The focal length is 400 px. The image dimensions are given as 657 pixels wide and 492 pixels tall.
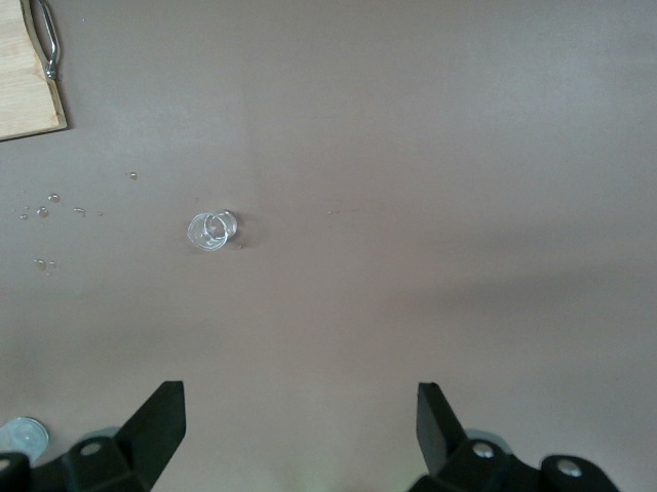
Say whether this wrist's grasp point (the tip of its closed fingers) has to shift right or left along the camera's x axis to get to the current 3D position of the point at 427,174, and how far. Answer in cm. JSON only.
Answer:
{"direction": "right", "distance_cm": 14.0}

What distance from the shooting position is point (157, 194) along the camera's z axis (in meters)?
0.544

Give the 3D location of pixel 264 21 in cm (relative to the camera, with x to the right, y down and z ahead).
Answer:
(-8.4, -28.6, 49.6)

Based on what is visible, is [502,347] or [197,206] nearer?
[197,206]

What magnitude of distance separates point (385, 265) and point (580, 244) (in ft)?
0.903

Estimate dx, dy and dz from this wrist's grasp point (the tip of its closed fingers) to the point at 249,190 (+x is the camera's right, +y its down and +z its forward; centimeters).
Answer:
(-10.0, -13.9, 37.8)

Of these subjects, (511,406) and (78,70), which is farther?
(511,406)

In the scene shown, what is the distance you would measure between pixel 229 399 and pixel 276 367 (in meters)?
0.093

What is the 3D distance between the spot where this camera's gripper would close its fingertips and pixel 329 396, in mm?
475

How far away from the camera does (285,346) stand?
23.28 inches

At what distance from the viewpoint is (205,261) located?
0.564 m

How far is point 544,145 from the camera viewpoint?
1.723 ft

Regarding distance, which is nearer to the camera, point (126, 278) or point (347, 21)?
point (347, 21)

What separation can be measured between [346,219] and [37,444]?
0.584 meters

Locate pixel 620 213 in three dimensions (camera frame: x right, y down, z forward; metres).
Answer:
(0.399, -0.047, 0.543)

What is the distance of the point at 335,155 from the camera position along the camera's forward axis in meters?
0.531

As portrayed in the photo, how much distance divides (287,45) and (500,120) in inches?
11.50

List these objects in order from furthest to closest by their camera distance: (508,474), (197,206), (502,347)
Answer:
(502,347) > (197,206) > (508,474)

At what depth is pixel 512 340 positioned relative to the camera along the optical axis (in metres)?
0.585

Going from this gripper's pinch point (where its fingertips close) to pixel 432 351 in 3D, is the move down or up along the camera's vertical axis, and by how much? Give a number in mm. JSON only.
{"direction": "down", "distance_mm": 94}

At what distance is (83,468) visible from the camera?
95mm

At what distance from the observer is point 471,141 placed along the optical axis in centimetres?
52.5

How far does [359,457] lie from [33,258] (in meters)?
0.576

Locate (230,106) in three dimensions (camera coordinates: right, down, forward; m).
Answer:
(-0.132, -0.186, 0.519)

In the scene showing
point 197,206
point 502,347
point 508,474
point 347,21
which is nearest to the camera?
point 508,474

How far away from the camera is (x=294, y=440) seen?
2.052 ft

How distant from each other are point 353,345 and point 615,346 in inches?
15.35
